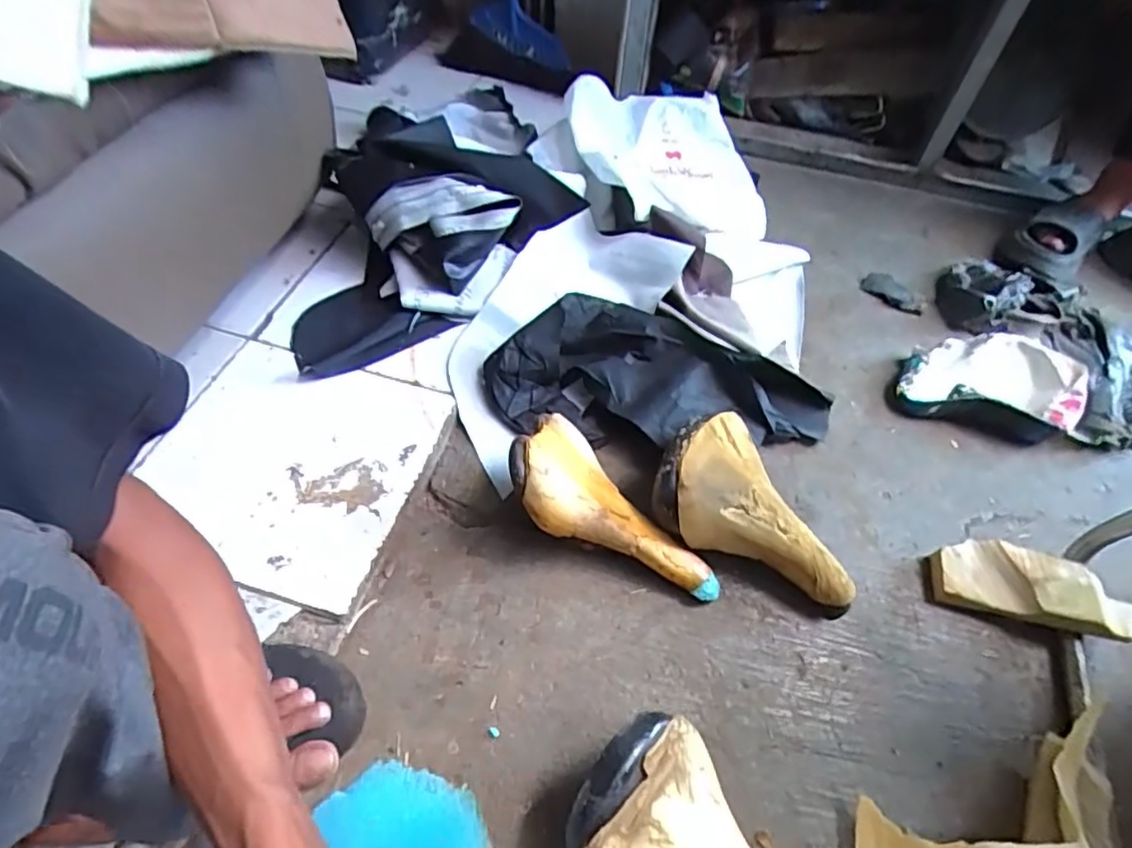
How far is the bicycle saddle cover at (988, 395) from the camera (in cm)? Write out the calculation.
Edge pixels: (900, 362), (1086, 408)
Actual size ~ 25.6 cm
Size in pixels = sqrt((1086 - 900)**2 + (408 - 362)**2) = 192 px
Focal length ~ 620 px
Distance from the camera = focal length * actual size / size in pixels = 620 * 25.6 / 192 = 82.7 cm
